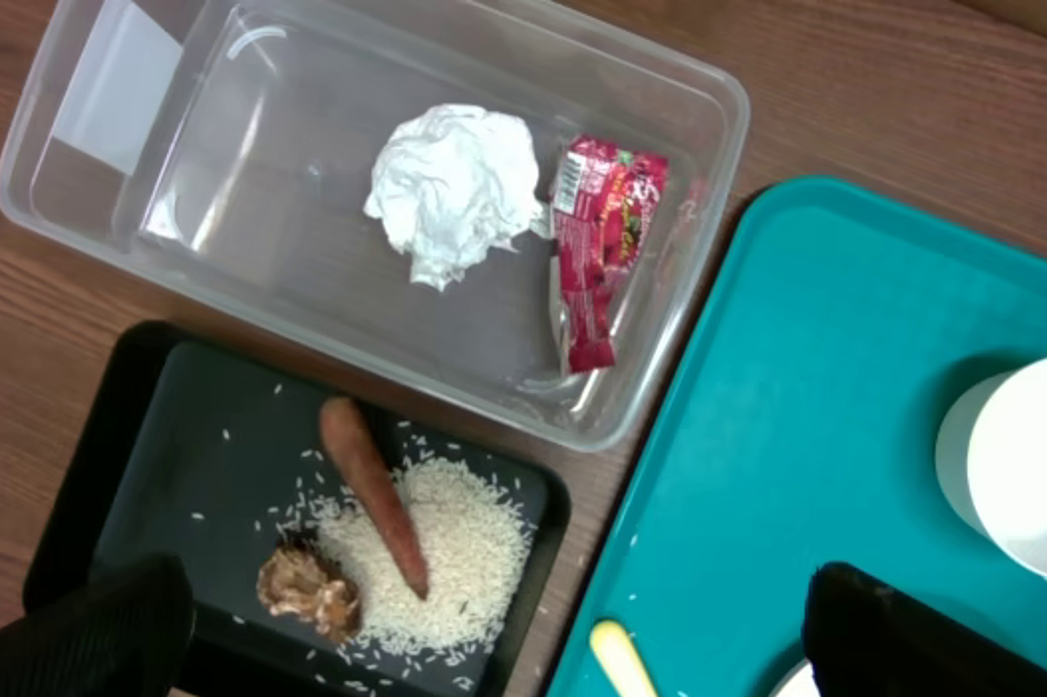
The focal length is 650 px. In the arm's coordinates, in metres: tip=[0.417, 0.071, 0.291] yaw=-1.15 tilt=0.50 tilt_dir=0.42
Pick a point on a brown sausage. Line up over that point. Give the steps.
Brown sausage: pixel (346, 435)
Where the gripper would land: (500, 438)
Gap right in the image ≈ -0.087 m
Gap up in the image ≈ 0.003 m
Image right, in the arm's axes = (cos(yaw), sin(yaw)) = (cos(-1.15), sin(-1.15)) = (0.408, -0.913)
Image up, in the arm's axes = (-sin(yaw), cos(yaw)) = (0.913, 0.408)
Move = gap right × image right + gap up × image up = -0.087 × (0.408, -0.913) + 0.003 × (0.913, 0.408) = (-0.033, 0.081) m
Goal = tip + move = (0.417, 0.071) + (-0.033, 0.081) = (0.384, 0.152) m
Length of the move = √((-0.033)² + 0.081²) = 0.087 m
Lined up before moving (within 0.02 m)? 0.087 ≥ 0.02, so no
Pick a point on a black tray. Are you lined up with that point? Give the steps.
Black tray: pixel (161, 467)
Where the gripper would land: (500, 438)
Gap right in the image ≈ -0.206 m
Gap up in the image ≈ -0.020 m
Image right, in the arm's axes = (cos(yaw), sin(yaw)) = (cos(-1.15), sin(-1.15)) = (0.408, -0.913)
Image up, in the arm's axes = (-sin(yaw), cos(yaw)) = (0.913, 0.408)
Move = gap right × image right + gap up × image up = -0.206 × (0.408, -0.913) + (-0.020) × (0.913, 0.408) = (-0.102, 0.180) m
Goal = tip + move = (0.417, 0.071) + (-0.102, 0.180) = (0.315, 0.251) m
Length of the move = √((-0.102)² + 0.180²) = 0.207 m
Lined up (within 0.02 m)? 0.207 ≥ 0.02, so no
